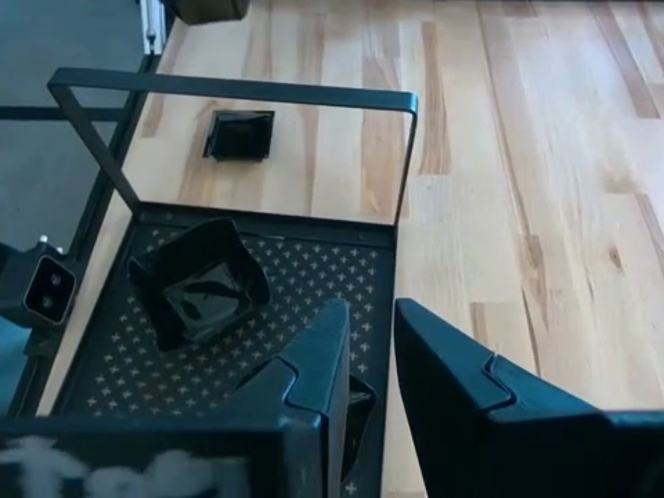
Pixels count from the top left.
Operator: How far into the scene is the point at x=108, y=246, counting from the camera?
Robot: Approximately 39.0 centimeters.
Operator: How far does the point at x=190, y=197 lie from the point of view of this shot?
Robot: Approximately 41.7 centimeters.
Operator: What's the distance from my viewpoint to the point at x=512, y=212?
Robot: Approximately 39.9 centimeters.
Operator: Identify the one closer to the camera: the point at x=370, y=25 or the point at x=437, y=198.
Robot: The point at x=437, y=198.
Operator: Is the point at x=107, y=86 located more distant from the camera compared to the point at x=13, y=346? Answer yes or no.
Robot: No.
